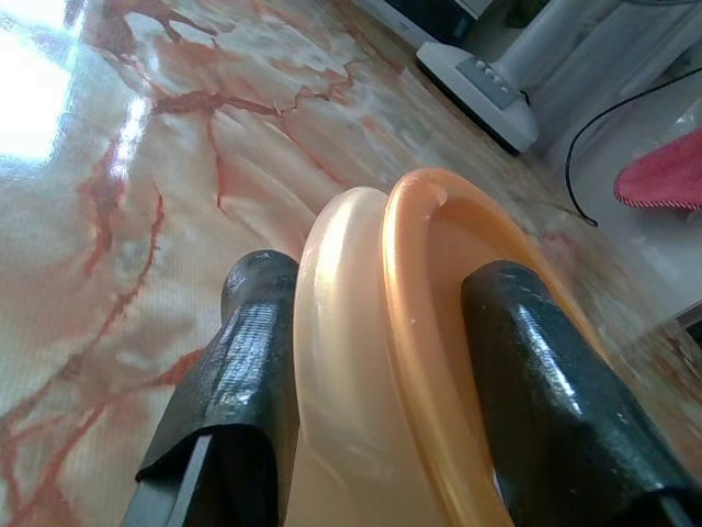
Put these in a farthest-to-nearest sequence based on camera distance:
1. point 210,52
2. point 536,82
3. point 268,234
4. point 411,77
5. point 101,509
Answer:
point 536,82, point 411,77, point 210,52, point 268,234, point 101,509

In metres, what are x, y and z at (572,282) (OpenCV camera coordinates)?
(0.194, 0.020, 0.393)

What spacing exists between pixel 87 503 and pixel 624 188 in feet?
2.61

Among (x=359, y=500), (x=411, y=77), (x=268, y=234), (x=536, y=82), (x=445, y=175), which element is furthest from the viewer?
(x=536, y=82)

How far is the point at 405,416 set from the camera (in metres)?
0.06

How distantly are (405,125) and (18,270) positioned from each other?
0.34m

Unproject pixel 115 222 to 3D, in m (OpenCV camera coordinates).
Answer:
(-0.074, -0.012, 0.135)

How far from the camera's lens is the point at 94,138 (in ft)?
0.50

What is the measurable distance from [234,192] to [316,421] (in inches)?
5.33

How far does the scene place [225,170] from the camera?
186 mm

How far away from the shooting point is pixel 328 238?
0.08 metres

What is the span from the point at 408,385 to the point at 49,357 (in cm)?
8.5

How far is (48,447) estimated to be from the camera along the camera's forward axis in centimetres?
8.7

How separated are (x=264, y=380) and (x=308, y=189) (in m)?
0.17

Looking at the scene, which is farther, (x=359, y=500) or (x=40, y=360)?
(x=40, y=360)

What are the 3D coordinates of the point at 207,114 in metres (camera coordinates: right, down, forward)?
(-0.070, -0.069, 0.208)

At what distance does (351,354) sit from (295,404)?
1.1cm

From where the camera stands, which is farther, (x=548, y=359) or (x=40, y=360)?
(x=40, y=360)

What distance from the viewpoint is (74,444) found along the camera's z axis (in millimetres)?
91

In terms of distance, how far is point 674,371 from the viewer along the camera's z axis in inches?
15.90

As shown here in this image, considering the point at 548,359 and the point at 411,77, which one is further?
the point at 411,77

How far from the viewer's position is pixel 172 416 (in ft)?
0.20

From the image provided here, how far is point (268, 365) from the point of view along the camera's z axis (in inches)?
2.49
